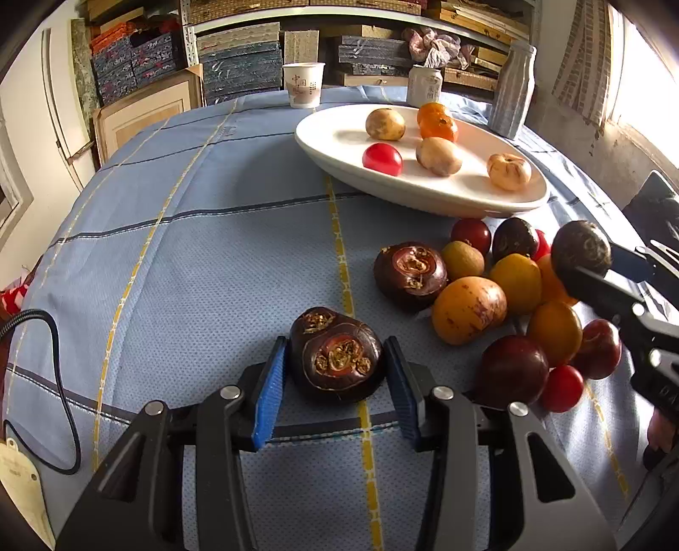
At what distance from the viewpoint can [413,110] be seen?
298 mm

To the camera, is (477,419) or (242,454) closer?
(477,419)

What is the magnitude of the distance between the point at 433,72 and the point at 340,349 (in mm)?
506

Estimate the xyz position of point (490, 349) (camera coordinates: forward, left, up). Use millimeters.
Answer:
(106, -74, -34)

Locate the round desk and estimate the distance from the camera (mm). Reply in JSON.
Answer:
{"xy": [178, 263], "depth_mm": 163}

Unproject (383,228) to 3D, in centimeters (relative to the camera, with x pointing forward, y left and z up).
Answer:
(18.3, -3.4, 3.6)

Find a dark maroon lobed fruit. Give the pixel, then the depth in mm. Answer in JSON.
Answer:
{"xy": [338, 356], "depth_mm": 104}

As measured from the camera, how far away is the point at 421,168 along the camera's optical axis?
223mm

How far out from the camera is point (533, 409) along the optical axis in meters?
0.10

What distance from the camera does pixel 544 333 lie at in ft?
0.34

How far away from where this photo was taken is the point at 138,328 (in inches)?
5.14

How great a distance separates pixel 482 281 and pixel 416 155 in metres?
0.16

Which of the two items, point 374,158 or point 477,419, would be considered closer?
point 477,419

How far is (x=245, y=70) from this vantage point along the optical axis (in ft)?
2.92

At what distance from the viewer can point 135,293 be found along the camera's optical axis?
146 mm

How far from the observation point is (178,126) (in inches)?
14.52

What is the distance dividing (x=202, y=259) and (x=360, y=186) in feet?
0.40

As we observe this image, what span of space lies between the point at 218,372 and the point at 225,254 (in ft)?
0.27

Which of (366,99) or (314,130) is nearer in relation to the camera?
(314,130)
